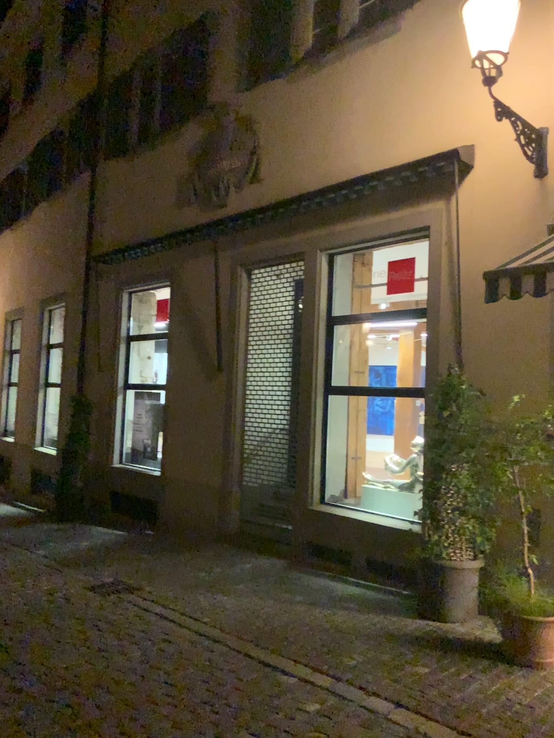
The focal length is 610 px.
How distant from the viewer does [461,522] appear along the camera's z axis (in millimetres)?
4617

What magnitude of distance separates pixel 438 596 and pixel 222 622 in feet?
5.65

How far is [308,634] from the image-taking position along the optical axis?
4.72 m

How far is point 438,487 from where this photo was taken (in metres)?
4.92

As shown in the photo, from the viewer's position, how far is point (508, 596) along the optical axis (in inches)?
170

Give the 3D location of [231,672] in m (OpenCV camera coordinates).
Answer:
(-0.30, 2.09, 4.12)

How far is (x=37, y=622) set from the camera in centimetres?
472

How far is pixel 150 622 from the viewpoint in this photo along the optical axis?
4871 millimetres

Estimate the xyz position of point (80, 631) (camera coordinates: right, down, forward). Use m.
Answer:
(-1.47, 2.04, 4.62)

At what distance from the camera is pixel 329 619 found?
497 cm

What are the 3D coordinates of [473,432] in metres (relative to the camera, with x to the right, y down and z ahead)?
(1.42, 0.52, 4.42)

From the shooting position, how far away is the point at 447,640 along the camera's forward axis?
14.7ft

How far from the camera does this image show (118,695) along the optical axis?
12.3ft

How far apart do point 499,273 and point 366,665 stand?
9.37 feet
